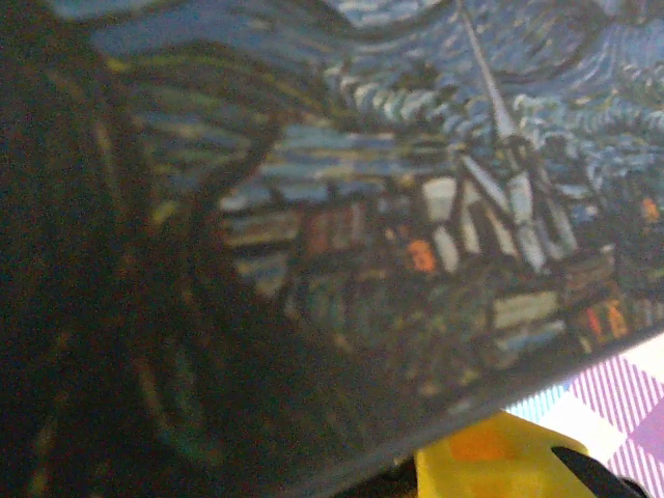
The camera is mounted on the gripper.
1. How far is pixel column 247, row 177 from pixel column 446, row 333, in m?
0.039 metres
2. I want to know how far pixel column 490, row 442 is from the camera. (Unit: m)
0.060 metres
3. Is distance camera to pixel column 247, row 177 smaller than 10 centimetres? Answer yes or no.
yes
